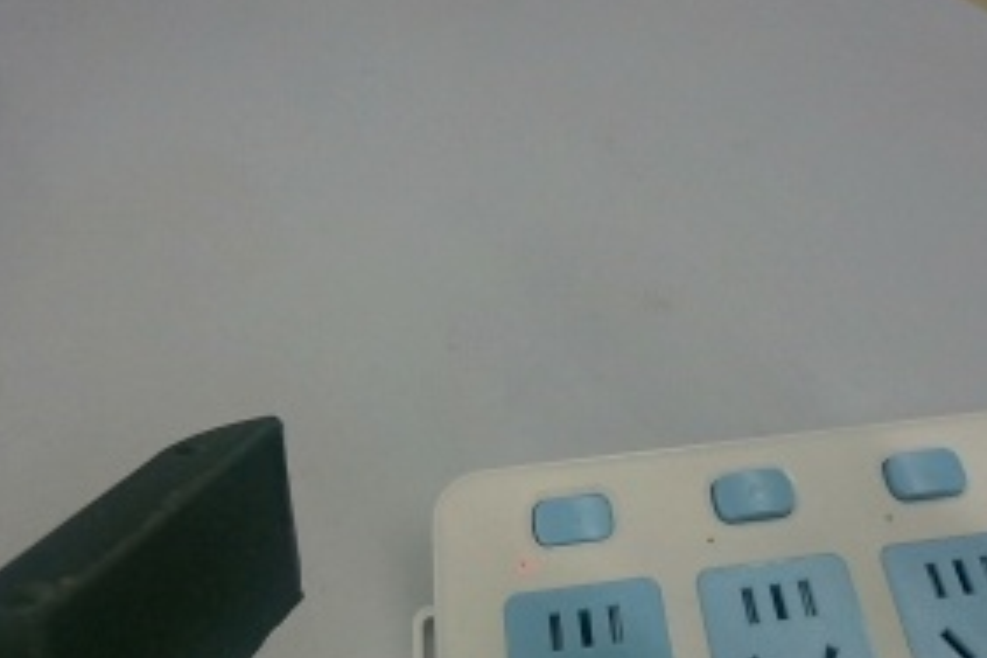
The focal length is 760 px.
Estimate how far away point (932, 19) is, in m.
0.327
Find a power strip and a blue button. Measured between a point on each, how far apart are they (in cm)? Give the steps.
Power strip: pixel (736, 603), depth ~ 16.4 cm
Blue button: pixel (750, 491), depth ~ 17.5 cm
Offset across the image ~ 2.3 cm
Depth offset = 17.5 - 16.4 = 1.1 cm
Total distance = sqrt(offset across the image**2 + depth offset**2) = sqrt(2.3**2 + 1.1**2) = 2.5 cm
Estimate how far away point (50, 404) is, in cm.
22.5
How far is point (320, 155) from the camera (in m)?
0.281
